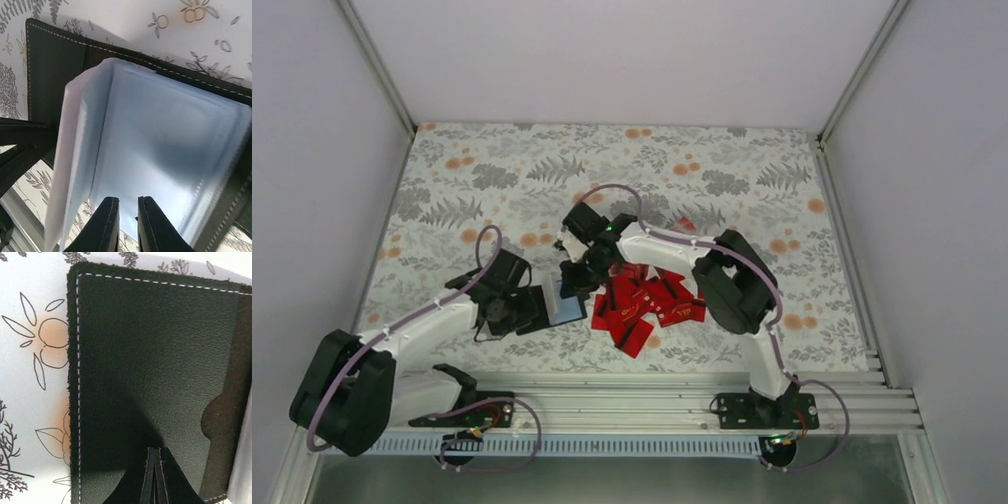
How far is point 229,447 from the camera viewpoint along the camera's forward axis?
105 millimetres

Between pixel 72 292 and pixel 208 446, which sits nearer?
pixel 72 292

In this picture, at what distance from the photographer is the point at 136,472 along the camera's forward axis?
2.76 inches

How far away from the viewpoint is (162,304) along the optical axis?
7.9 cm

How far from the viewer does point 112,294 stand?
0.076 m

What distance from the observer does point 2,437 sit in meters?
0.088

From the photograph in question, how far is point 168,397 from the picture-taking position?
0.297ft

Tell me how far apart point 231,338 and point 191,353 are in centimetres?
1.9

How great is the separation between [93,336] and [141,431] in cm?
4.3

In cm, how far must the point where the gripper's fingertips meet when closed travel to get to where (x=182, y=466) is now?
1.8

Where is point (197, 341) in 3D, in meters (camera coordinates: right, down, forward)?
(0.028, -0.014, 0.086)

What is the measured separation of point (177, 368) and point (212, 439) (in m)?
0.040

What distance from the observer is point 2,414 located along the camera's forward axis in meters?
0.086

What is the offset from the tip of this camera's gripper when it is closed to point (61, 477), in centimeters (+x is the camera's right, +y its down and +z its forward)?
(-3.9, 0.7, 0.3)

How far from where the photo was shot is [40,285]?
2.98 inches

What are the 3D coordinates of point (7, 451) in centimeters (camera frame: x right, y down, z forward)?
(-4.4, 2.8, 9.0)

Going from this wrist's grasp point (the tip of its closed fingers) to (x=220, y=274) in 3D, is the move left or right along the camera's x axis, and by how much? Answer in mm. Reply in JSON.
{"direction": "right", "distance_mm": 24}

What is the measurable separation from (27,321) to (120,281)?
3.3 cm

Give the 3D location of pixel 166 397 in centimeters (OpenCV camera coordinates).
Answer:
(1.7, 0.8, 9.0)

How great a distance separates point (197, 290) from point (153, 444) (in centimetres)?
6.4

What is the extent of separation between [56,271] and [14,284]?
0.044 ft

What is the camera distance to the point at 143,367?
0.279 ft

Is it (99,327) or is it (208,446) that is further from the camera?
(208,446)
